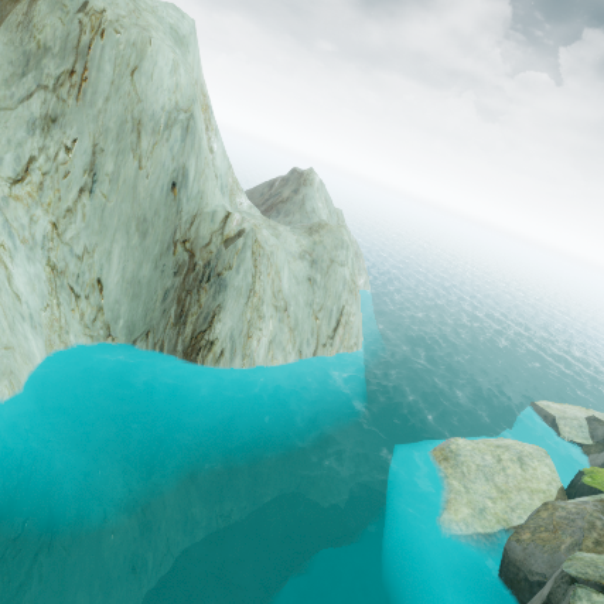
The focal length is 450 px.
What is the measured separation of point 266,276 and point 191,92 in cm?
837

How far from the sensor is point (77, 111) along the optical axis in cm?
1842

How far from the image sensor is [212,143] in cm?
2480

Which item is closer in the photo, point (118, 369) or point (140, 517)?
point (140, 517)

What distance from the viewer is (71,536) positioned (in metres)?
16.1

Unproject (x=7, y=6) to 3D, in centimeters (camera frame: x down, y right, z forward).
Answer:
(-1071, -1060, 1810)

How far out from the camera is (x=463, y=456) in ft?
61.7

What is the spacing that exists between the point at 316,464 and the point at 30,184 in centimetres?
1843

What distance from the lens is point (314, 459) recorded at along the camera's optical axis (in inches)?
972

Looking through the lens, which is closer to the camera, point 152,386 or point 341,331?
point 152,386

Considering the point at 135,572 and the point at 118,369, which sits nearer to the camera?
the point at 135,572

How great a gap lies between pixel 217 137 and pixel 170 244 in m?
7.90

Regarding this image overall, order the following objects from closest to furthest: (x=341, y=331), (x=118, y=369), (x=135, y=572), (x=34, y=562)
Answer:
(x=34, y=562)
(x=135, y=572)
(x=118, y=369)
(x=341, y=331)

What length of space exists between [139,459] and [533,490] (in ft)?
53.6

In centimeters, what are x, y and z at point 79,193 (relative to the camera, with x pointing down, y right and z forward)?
(-419, -857, 1878)

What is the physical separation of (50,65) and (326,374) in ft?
60.5

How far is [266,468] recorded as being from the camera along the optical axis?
22.6m

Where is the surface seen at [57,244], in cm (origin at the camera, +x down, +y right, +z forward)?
(-217, -931, 1848)

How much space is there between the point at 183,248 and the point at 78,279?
4.26 metres

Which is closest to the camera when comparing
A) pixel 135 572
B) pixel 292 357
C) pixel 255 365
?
pixel 135 572

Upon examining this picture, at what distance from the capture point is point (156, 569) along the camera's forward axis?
18694mm

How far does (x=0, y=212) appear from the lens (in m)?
16.7

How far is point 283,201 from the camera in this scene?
35.4 metres
